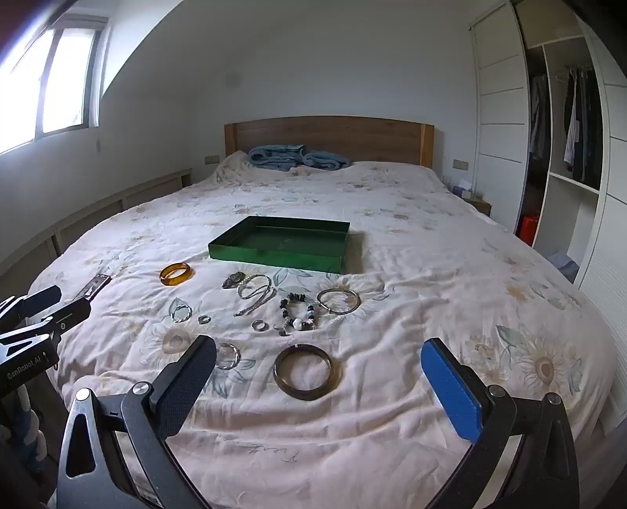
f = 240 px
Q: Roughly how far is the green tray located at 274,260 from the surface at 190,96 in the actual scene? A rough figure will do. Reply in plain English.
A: Going straight from the green tray located at 274,260 to the surface at 190,96 covers 2.43 meters.
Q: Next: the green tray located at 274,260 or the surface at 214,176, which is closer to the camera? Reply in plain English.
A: Between the surface at 214,176 and the green tray located at 274,260, the nearer to the camera turns out to be the green tray located at 274,260.
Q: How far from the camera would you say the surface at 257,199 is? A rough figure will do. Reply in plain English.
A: From where the picture was taken, the surface at 257,199 is about 1.01 meters away.
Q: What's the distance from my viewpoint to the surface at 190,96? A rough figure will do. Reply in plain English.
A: From the lens, the surface at 190,96 is about 1.73 meters away.
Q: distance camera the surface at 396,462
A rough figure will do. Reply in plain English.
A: In this image, the depth of the surface at 396,462 is roughly 0.16 meters.
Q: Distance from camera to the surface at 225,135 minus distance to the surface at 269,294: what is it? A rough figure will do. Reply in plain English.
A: Seen from the camera, the surface at 225,135 lies further off than the surface at 269,294 by about 1.48 meters.
